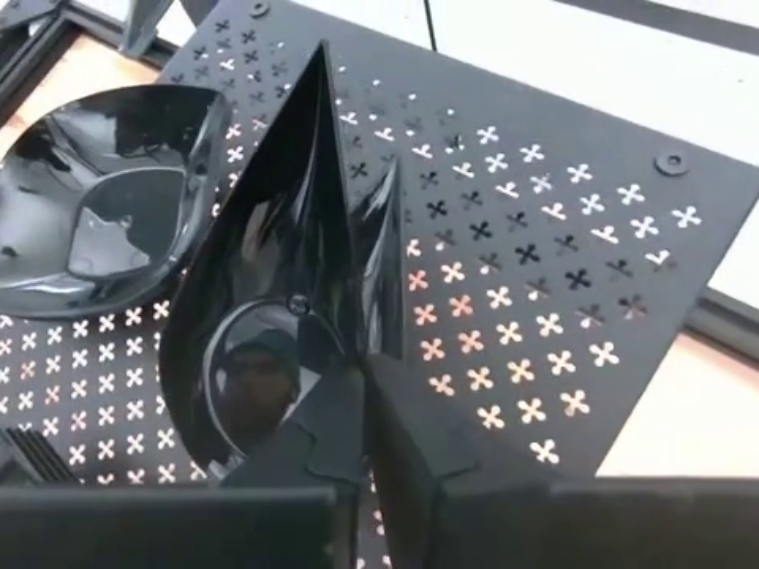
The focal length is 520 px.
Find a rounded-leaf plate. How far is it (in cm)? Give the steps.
Position in the image: (92, 199)
Endpoints: (60, 317), (141, 86)
Span in the image = √((141 - 60)² + (317 - 86)²) = 245 px
Physical span ≈ 8.7 cm
Depth = focal length × physical span / span in the image = 520 × 8.7 / 245 = 18.5 cm
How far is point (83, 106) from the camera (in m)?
0.189
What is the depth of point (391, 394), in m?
0.086
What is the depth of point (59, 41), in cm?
45.8
